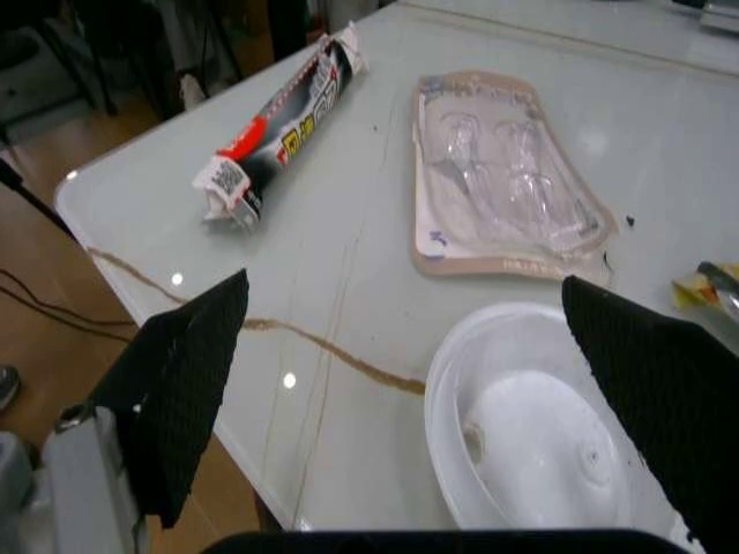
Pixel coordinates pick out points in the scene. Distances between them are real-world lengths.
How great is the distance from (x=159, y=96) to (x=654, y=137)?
5.847 ft

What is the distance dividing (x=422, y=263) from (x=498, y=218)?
0.055 m

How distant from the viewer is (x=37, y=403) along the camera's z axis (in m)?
1.030

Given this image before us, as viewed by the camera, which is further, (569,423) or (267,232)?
(267,232)

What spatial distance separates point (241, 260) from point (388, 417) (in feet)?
0.359

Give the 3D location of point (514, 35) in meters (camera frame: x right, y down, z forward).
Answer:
(0.154, -0.192, 0.394)

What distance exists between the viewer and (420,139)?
0.271 m

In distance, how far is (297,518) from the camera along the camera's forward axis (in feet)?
0.445

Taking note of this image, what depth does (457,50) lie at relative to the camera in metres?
0.372

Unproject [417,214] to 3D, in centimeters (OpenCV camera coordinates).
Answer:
(2.9, -2.9, 22.6)

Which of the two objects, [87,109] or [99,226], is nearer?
[99,226]

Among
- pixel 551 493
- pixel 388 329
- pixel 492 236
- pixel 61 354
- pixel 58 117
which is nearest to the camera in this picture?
pixel 551 493

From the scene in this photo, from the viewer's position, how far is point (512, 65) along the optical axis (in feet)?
1.150

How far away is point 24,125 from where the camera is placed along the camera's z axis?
1907 millimetres

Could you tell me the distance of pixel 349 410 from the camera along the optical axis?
0.158 meters

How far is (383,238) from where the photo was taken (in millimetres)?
218

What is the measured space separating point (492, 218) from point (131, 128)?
2174 millimetres

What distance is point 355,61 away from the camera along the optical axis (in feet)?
1.085

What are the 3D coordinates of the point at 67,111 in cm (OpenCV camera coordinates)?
(-163.0, -67.5, 199.4)

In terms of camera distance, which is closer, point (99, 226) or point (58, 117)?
point (99, 226)

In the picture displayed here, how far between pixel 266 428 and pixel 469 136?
8.13 inches

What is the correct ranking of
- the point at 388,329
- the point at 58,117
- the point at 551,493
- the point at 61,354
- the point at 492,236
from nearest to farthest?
the point at 551,493
the point at 388,329
the point at 492,236
the point at 61,354
the point at 58,117

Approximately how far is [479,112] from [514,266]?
0.436 feet
